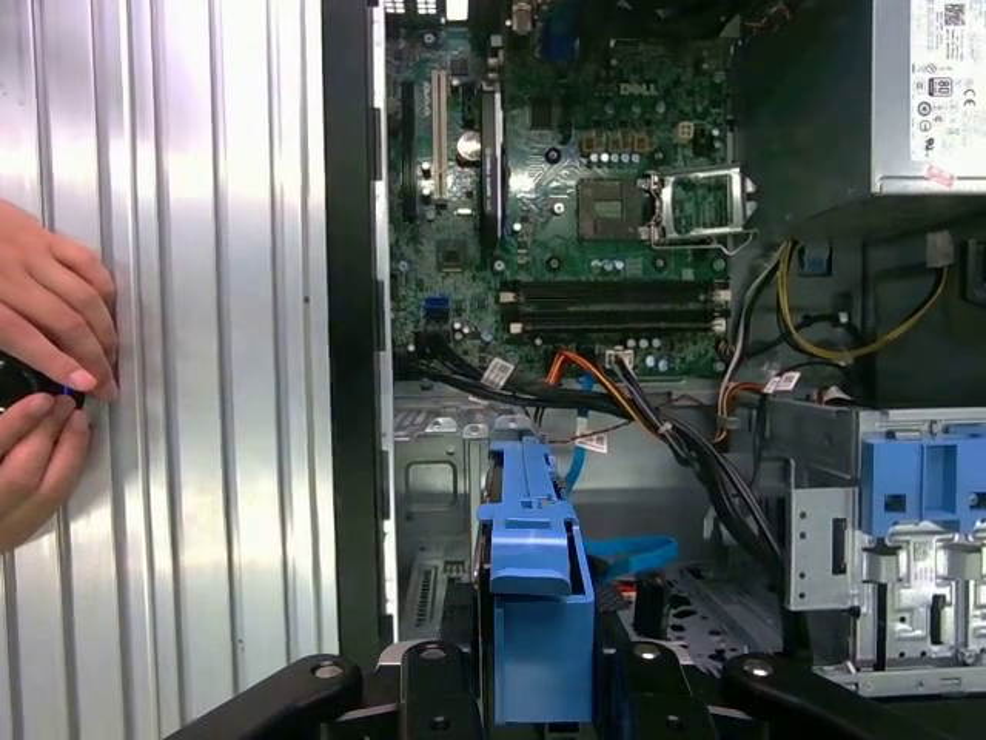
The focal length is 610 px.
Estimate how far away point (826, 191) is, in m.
0.330
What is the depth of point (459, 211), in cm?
42.0
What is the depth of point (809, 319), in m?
0.443
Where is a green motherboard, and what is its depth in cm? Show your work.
Pixel: (539, 232)
Edges: (549, 361), (562, 61)
Span in the image = sqrt((562 - 549)^2 + (361 - 61)^2) = 300 px
True span ≈ 20.8 cm
Depth = focal length * true span / span in the image = 610 * 20.8 / 300 = 42.3 cm
